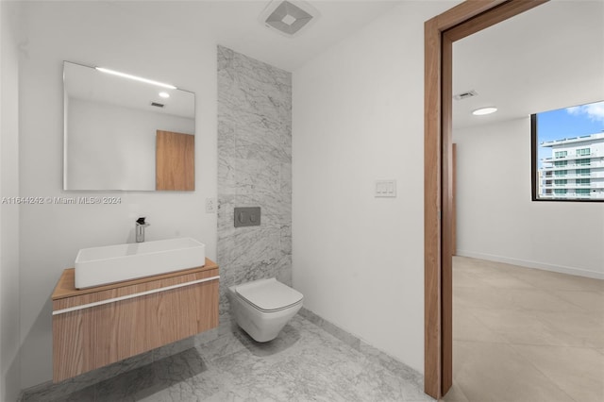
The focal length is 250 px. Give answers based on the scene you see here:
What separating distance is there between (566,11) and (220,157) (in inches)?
105

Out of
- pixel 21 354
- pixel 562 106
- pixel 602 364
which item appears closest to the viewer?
pixel 21 354

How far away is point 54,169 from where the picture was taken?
1.48 meters

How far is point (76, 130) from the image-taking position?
1544mm

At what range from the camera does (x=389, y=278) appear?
5.64 feet

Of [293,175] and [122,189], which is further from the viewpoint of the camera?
[293,175]

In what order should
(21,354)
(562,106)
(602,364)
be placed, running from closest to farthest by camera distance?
(21,354), (602,364), (562,106)

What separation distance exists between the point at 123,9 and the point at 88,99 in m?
0.67

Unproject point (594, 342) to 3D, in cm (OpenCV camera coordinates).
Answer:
(229, 111, 198)

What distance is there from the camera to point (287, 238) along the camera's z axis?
2.56m

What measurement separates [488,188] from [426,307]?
4008 mm

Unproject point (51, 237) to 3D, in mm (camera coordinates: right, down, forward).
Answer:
(-1465, 212, 1475)

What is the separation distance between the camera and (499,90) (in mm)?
3004

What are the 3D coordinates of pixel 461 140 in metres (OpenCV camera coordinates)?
(3.00, -1.15, 4.76)

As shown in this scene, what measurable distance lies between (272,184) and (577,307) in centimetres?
338

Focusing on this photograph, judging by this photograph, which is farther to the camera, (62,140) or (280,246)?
(280,246)

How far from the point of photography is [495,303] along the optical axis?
8.91 feet

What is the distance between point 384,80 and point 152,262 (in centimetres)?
183

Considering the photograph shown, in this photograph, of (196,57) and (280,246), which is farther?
(280,246)

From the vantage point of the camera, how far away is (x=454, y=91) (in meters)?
3.04

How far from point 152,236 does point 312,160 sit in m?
1.43

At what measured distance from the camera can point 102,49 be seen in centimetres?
163

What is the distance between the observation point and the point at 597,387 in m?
1.51
